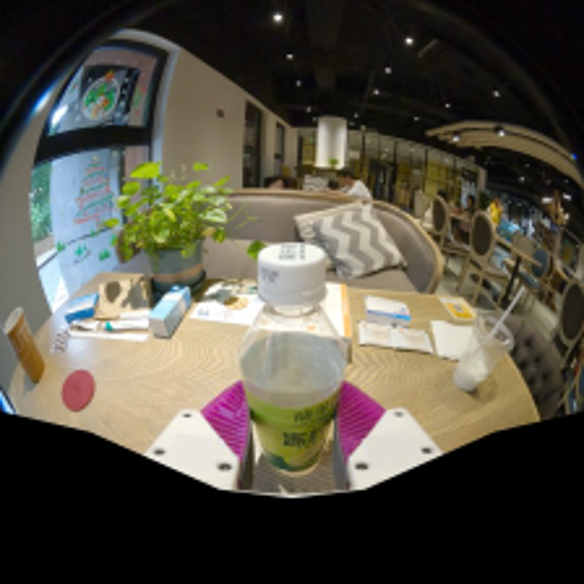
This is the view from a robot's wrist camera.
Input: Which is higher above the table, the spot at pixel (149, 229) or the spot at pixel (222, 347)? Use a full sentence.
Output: The one that's higher is the spot at pixel (149, 229).
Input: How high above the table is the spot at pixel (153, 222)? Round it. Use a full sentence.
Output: Measured up from the table, the spot at pixel (153, 222) is at 0.17 m.
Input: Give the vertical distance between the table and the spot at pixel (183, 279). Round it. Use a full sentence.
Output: The spot at pixel (183, 279) is 0.04 m above the table.
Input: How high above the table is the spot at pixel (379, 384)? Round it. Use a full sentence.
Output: The spot at pixel (379, 384) is 0.00 m above the table.
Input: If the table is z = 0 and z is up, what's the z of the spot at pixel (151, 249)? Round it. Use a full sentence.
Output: The spot at pixel (151, 249) is 0.12 m above the table.
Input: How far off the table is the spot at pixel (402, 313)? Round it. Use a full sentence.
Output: The spot at pixel (402, 313) is 0.02 m above the table.
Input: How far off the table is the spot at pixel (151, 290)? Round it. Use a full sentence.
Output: The spot at pixel (151, 290) is 0.02 m above the table.
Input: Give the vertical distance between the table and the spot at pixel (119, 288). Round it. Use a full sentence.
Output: Relative to the table, the height of the spot at pixel (119, 288) is 0.03 m.
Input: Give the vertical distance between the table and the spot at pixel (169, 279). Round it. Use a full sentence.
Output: The spot at pixel (169, 279) is 0.05 m above the table.
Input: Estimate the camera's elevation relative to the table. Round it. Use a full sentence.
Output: The camera is 0.26 m above the table.
